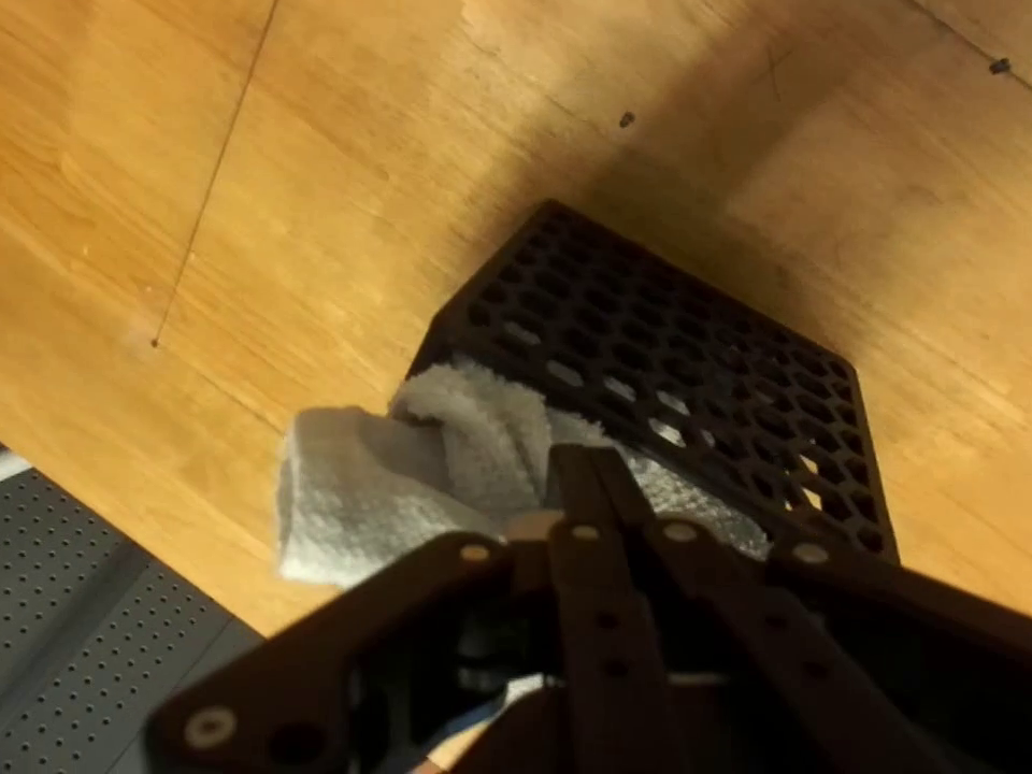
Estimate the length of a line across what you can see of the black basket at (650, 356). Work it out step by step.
Real span: about 13.5 cm
Opposite edges: (469, 281), (875, 463)
Apparent span = sqrt((875 - 469)^2 + (463 - 281)^2) = 445 px
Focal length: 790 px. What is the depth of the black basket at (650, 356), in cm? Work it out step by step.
Distance from the camera = focal length * real span / apparent span = 790 * 13.5 / 445 = 24.0 cm
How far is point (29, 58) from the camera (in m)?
0.369
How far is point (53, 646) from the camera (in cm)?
95.8
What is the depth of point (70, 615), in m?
0.987
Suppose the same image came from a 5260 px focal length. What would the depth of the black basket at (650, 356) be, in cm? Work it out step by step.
Distance from the camera = focal length * real span / apparent span = 5260 * 13.5 / 445 = 159.6 cm
